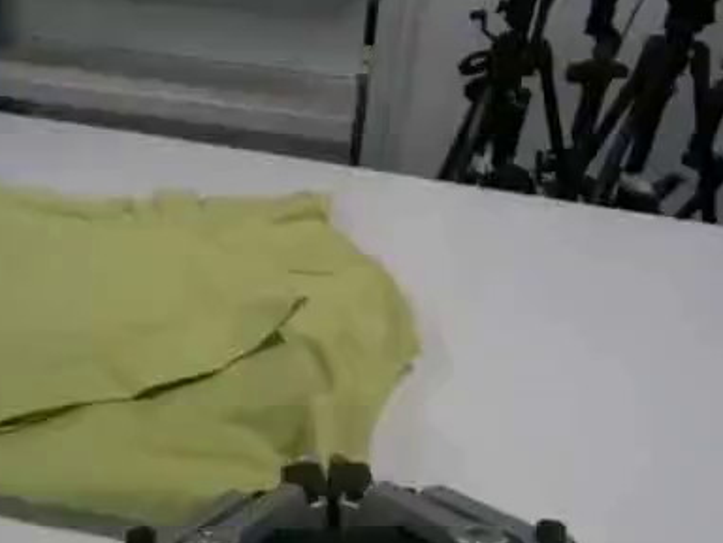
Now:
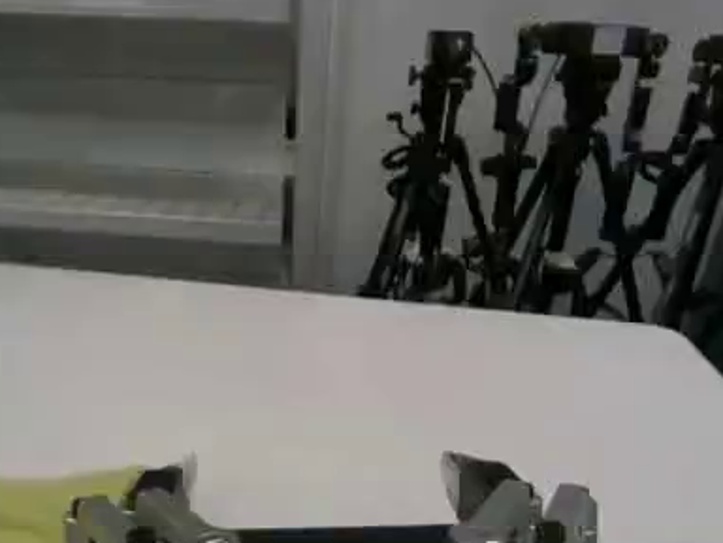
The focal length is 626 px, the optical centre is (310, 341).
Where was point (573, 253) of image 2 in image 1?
[652, 177]
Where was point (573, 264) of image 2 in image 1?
[650, 189]
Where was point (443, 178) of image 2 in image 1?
[525, 82]
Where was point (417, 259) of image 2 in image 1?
[487, 168]
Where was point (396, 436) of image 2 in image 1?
[471, 297]
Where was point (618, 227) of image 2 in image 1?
[705, 152]
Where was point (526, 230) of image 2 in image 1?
[605, 148]
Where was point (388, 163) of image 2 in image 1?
[466, 67]
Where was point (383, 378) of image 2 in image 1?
[459, 249]
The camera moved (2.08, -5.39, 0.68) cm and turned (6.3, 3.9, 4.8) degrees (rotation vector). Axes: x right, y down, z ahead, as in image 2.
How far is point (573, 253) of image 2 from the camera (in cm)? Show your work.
Same point in image 1: (652, 177)
Lens distortion: small
Corrected for the turn = (652, 177) rotated by (-6.3, -3.9, -4.8) degrees = (580, 228)
Shift in y = 228 - 253 = -25 px
Pixels from centre = 228 - 341 = -113 px
Depth = (focal length * move down - pixels from centre * move ahead) / shift = (626 * (-5.39) - (-113) * 0.68) / (-25) = (-3374.14 - (-76.84)) / (-25) = -3297.3 / (-25) = 131.9 cm
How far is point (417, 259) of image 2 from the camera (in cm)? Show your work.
Same point in image 1: (487, 168)
Lens distortion: small
Corrected for the turn = (487, 168) rotated by (-6.3, -3.9, -4.8) degrees = (426, 230)
Shift in y = 230 - 259 = -29 px
Pixels from centre = 230 - 341 = -111 px
Depth = (focal length * move down - pixels from centre * move ahead) / shift = (626 * (-5.39) - (-111) * 0.68) / (-29) = (-3374.14 - (-75.48)) / (-29) = -3298.66 / (-29) = 113.7 cm
